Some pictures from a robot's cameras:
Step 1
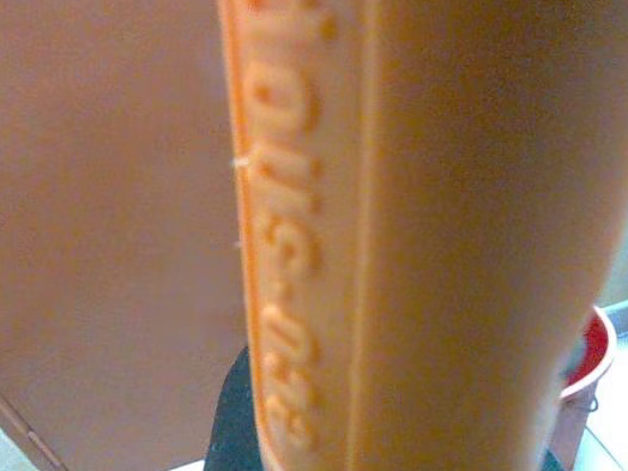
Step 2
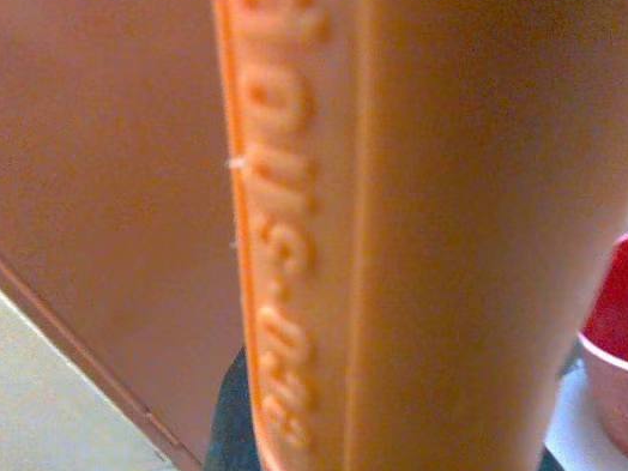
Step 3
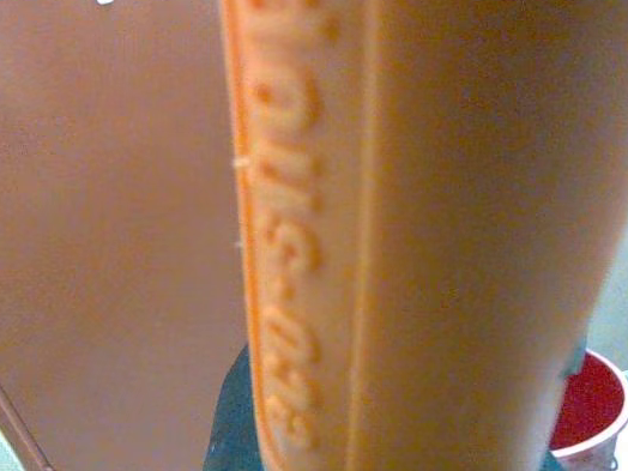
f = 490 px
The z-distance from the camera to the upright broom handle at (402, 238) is 5.2 cm.
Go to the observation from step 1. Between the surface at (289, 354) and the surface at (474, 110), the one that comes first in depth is the surface at (474, 110).
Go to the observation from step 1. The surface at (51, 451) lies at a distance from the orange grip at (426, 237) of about 108.2 cm.
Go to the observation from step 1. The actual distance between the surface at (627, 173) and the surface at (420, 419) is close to 3.6 cm.
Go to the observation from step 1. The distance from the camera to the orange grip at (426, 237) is 5.1 cm.
